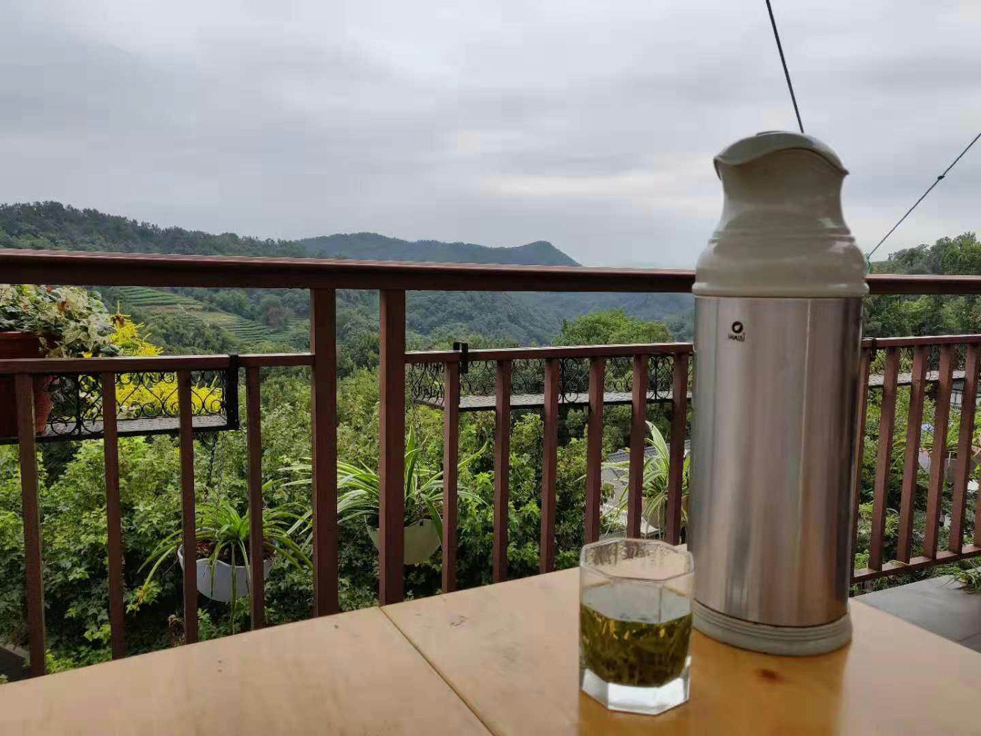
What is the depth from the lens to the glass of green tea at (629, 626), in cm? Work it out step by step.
Edges: (638, 538), (634, 714)
Real size across the view ≈ 13.4 cm
Size in the image = √((638 - 634)² + (714 - 538)²) = 176 px
Focal length ≈ 730 px
Depth = focal length × real size / size in the image = 730 × 13.4 / 176 = 55.6 cm
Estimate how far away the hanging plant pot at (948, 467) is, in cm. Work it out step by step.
Edges: (917, 463), (980, 465)
Real size across the view ≈ 36.8 cm
Size in the image = √((980 - 917)² + (465 - 463)²) = 63 px
Depth = focal length × real size / size in the image = 730 × 36.8 / 63 = 426.4 cm
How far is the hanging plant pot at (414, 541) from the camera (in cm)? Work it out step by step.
Edges: (373, 544), (440, 536)
Real size across the view ≈ 21.7 cm
Size in the image = √((440 - 373)² + (544 - 536)²) = 67 px
Depth = focal length × real size / size in the image = 730 × 21.7 / 67 = 236.4 cm
